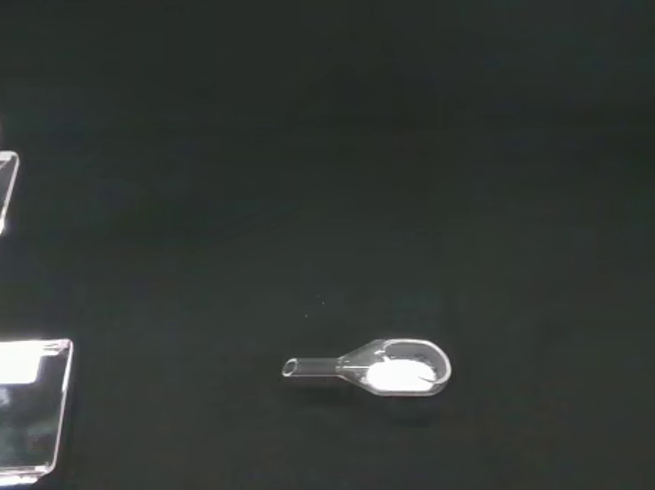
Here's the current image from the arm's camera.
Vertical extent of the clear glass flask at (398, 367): 0.02 meters
